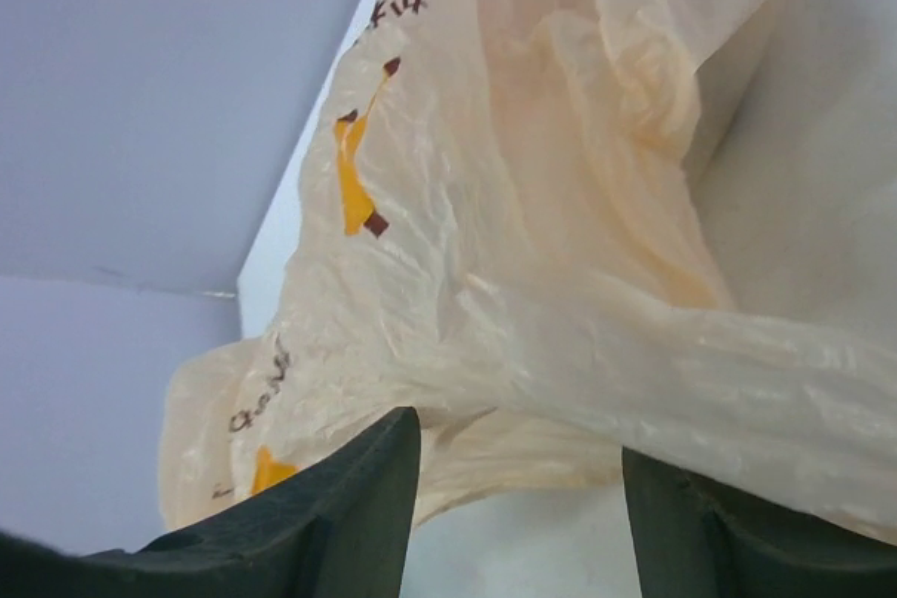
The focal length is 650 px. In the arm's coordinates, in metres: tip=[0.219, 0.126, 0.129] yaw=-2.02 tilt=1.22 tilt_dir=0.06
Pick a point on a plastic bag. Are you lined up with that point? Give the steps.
Plastic bag: pixel (507, 301)
Going straight down, the gripper lands at: (815, 416)
Offset right in the image ≈ 0.011 m, after correcting for the viewing angle (in raw pixels, the point is left of the landing spot)
Offset up in the image ≈ 0.026 m
Image right, in the arm's axes = (cos(yaw), sin(yaw)) = (cos(-2.02), sin(-2.02)) = (-0.434, -0.901)
Image up, in the arm's axes = (-sin(yaw), cos(yaw)) = (0.901, -0.434)
Move = offset right · image right + offset up · image up = 0.011 · (-0.434, -0.901) + 0.026 · (0.901, -0.434) = (0.019, -0.021) m
Goal = tip + move = (0.219, 0.126) + (0.019, -0.021) = (0.238, 0.105) m
Distance to move = √(0.019² + (-0.021)²) = 0.028 m
Lined up (within 0.02 m)? 0.028 ≥ 0.02, so no
